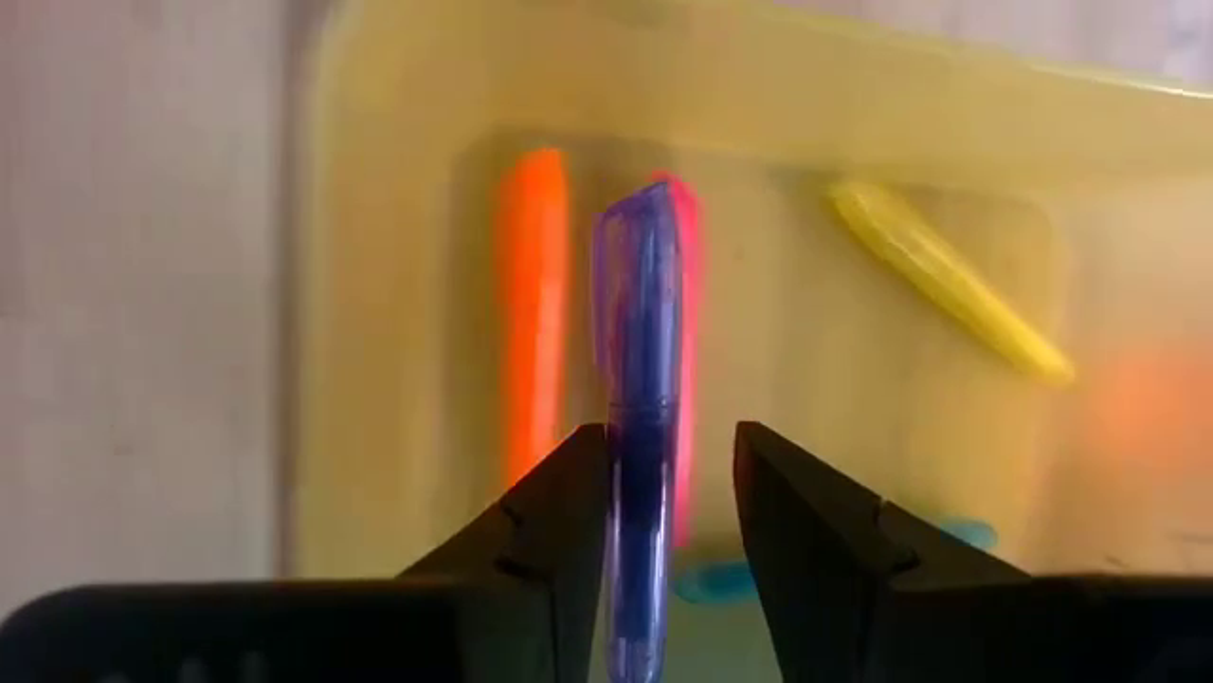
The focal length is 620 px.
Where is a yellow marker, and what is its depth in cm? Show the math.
Location: (948, 285)
Opposite edges: (933, 304), (969, 262)
Size in pixels = √((969 - 933)² + (304 - 262)²) = 55 px
Actual size ≈ 1.4 cm
Depth = focal length · actual size / size in pixels = 620 · 1.4 / 55 = 15.8 cm
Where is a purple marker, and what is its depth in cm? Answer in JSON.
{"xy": [639, 323], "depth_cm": 11.2}
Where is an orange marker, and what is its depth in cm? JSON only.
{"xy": [535, 285], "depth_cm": 13.8}
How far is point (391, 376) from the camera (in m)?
0.14
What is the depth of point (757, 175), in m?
0.15
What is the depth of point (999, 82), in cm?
15.3
